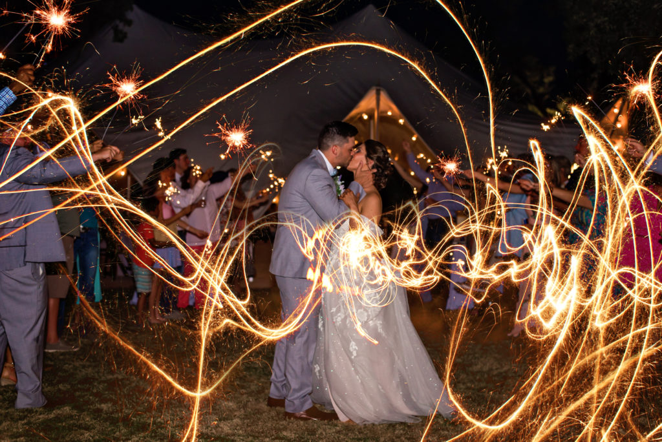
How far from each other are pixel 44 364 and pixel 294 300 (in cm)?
271

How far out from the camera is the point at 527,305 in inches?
272

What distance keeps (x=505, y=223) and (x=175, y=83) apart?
5926mm

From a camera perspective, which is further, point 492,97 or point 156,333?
point 492,97

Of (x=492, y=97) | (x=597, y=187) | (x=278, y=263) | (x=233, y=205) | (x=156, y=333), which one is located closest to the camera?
(x=278, y=263)

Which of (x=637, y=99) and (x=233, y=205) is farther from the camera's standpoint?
(x=233, y=205)

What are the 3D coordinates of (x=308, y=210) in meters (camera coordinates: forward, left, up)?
(4.30, 0.16, 0.07)

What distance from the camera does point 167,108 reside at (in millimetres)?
9781

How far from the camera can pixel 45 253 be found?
436 cm

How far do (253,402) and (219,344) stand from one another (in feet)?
5.71

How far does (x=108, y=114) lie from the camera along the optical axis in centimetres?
877

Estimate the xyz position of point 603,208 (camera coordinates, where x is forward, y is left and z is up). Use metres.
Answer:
(5.64, -2.50, 0.12)

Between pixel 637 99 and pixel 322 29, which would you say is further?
pixel 322 29

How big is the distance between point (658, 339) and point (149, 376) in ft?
16.3

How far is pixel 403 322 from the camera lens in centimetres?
460

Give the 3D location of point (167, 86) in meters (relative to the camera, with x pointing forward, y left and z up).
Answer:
(10.12, 2.69, 2.21)

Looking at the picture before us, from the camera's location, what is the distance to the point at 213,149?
10.1 m

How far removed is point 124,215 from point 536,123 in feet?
23.4

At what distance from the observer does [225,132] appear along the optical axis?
10.6m

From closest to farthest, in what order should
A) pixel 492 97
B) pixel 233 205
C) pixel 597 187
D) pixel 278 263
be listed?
pixel 278 263 → pixel 597 187 → pixel 233 205 → pixel 492 97

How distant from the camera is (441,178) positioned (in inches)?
260

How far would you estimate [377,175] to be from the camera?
4.79m

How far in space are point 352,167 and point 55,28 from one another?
2.43 metres
